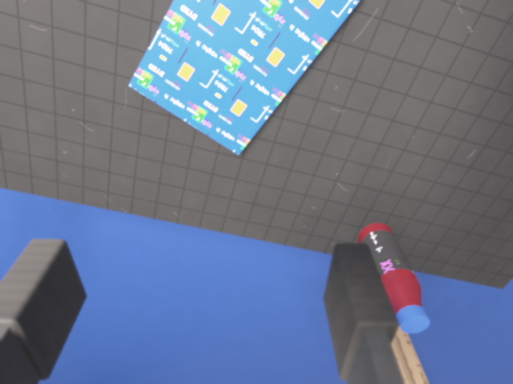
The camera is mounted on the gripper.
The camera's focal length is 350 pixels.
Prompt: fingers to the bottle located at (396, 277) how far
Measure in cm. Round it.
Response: The fingertips are 36 cm from the bottle located at (396, 277).

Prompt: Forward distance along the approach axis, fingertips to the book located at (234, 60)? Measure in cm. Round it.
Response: About 30 cm.

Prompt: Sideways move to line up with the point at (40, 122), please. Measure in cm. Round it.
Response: My estimate is 22 cm to the left.

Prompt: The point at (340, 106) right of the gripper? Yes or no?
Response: yes

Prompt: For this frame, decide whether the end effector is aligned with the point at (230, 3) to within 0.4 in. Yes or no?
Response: no

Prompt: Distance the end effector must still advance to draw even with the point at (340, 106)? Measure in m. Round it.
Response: 0.31 m forward.

